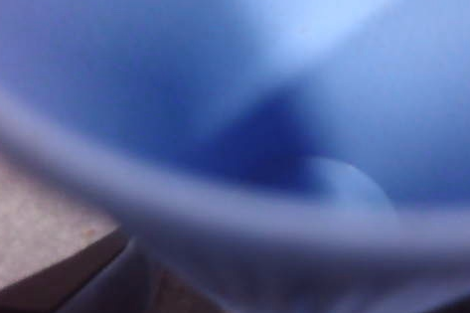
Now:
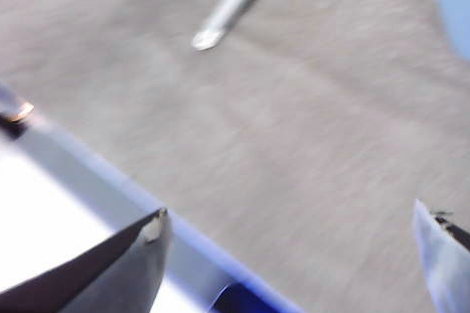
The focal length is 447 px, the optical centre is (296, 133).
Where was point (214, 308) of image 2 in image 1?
out of view
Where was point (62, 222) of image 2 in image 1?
out of view
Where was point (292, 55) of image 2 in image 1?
out of view
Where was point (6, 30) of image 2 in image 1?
out of view
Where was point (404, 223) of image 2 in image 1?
out of view
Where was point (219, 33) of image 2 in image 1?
out of view
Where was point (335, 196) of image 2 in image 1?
out of view
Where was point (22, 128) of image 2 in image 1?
out of view
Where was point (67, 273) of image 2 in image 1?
on the gripper
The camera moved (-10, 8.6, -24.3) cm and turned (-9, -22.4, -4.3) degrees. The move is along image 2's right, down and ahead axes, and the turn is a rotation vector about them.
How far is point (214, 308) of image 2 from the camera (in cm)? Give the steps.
Match in image 1: out of view, so can't triangulate
Depth: about 34.5 cm
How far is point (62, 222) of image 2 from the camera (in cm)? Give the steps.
Match in image 1: out of view, so can't triangulate
Depth: about 41.6 cm
